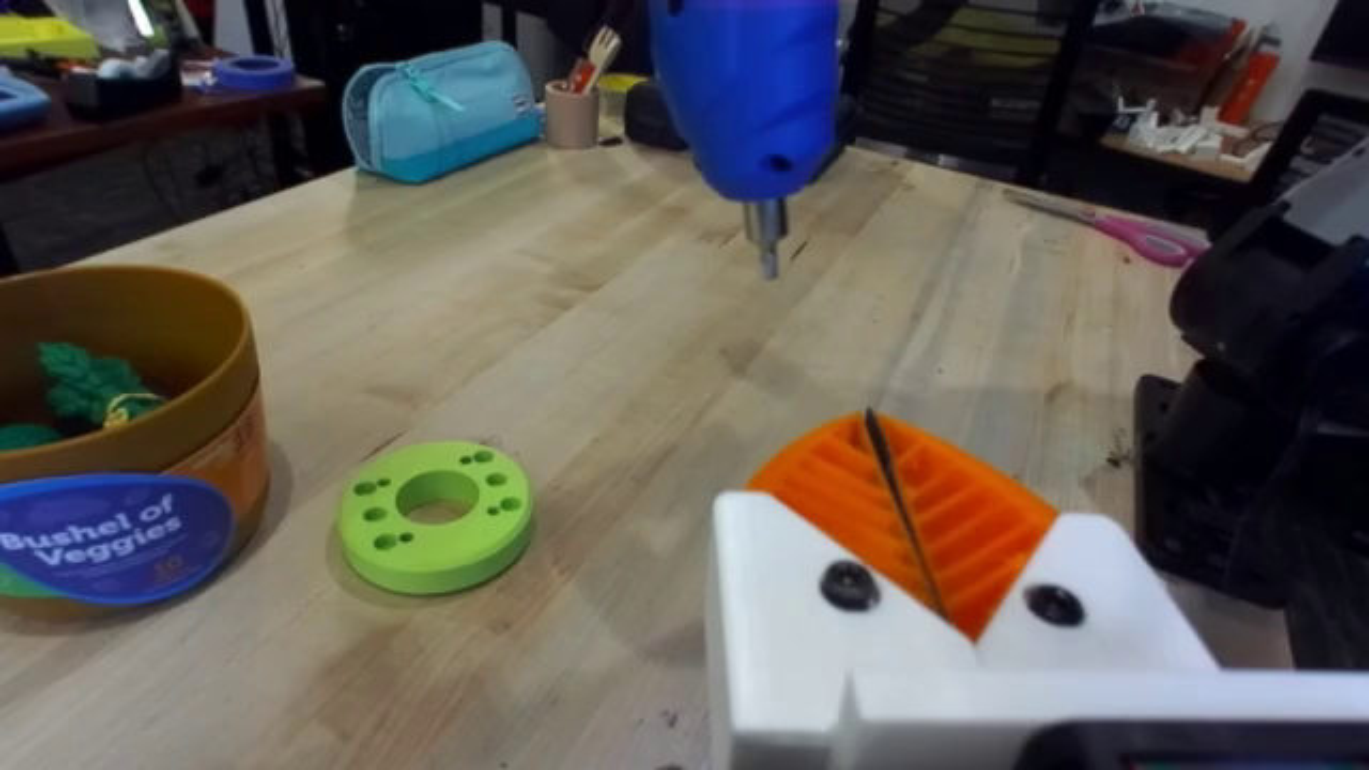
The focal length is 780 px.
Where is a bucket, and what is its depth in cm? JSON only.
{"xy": [129, 437], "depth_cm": 28.0}
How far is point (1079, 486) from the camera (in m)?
0.441
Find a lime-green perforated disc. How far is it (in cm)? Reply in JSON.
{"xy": [435, 514], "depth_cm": 37.2}
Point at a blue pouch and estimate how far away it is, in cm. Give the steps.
Position in the image: (437, 108)
Edge pixels: (429, 54), (453, 172)
Size in the image = √((453 − 429)² + (172 − 54)²) = 120 px
Real size ≈ 11.0 cm
Distance = focal length × real size ÷ size in the image = 780 × 11.0 ÷ 120 = 71.5 cm
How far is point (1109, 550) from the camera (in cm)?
12.2
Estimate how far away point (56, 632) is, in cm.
30.7
